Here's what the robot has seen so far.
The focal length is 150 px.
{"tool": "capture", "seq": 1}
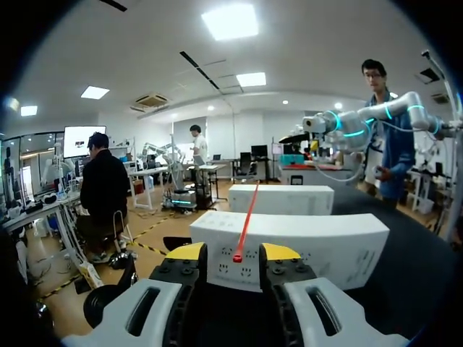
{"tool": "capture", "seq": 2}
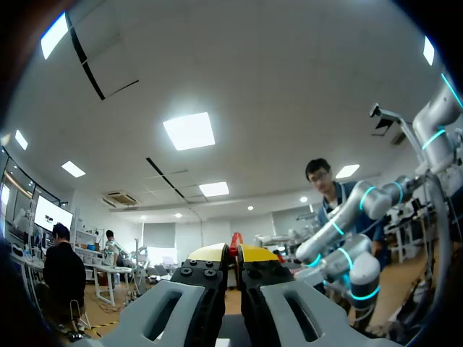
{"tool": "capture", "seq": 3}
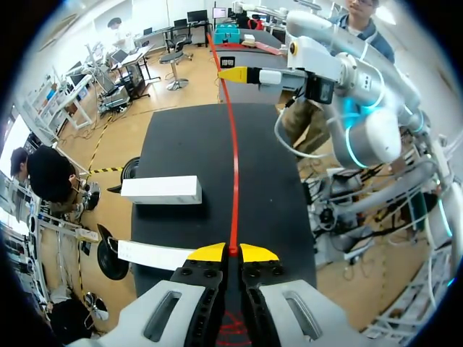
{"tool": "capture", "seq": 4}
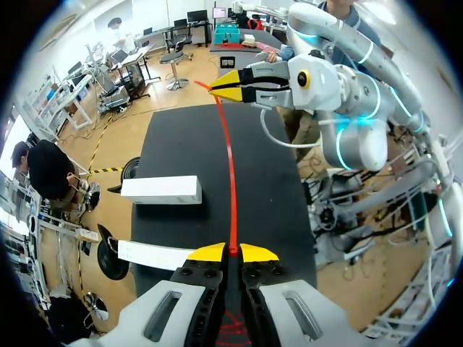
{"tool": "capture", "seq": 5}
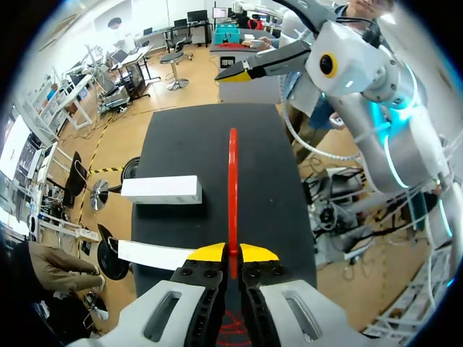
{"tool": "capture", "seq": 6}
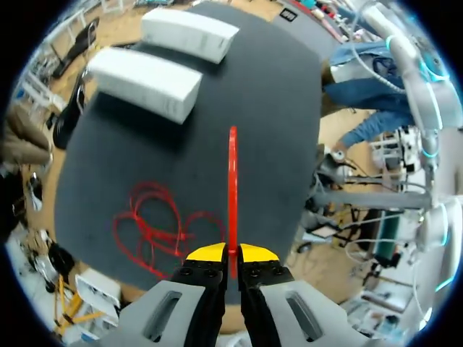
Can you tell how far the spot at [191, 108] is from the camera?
approximately 31 centimetres

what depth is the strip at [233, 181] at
approximately 11 centimetres

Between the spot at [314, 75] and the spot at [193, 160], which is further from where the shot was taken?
the spot at [314, 75]

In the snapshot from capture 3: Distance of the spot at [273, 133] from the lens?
approximately 69 centimetres

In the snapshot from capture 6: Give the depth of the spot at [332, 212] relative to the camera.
approximately 120 centimetres

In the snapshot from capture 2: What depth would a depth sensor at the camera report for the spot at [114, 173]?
approximately 238 centimetres

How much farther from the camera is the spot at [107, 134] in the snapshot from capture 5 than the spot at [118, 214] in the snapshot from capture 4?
41 centimetres

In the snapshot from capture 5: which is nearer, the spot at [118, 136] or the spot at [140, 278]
the spot at [140, 278]

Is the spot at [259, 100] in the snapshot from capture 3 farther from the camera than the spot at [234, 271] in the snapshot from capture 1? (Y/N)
Y

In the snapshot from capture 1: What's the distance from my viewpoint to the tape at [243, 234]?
approximately 16 centimetres

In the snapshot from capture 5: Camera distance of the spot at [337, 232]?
approximately 98 centimetres

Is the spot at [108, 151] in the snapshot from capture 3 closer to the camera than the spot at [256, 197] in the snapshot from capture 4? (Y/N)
N

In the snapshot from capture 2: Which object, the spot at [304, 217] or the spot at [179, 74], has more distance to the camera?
the spot at [304, 217]

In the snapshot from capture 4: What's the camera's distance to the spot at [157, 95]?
approximately 196 centimetres

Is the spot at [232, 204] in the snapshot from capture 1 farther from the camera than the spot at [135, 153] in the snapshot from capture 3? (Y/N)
N

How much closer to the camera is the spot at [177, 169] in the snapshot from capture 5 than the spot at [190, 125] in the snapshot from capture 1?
522 centimetres

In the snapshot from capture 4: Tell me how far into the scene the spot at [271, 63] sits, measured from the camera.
approximately 18 centimetres

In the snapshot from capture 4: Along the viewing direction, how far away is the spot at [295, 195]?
approximately 57 centimetres

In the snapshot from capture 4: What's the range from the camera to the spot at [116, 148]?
approximately 154 centimetres

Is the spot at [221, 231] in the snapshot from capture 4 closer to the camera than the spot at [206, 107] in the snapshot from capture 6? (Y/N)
N

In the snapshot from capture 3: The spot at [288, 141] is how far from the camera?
approximately 68 centimetres

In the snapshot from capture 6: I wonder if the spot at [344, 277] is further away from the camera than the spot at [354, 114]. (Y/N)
N

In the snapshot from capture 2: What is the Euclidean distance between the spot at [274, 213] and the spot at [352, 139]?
approximately 377 centimetres

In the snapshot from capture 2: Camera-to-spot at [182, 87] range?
approximately 133 centimetres

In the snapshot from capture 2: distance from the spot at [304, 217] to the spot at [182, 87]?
approximately 297 centimetres

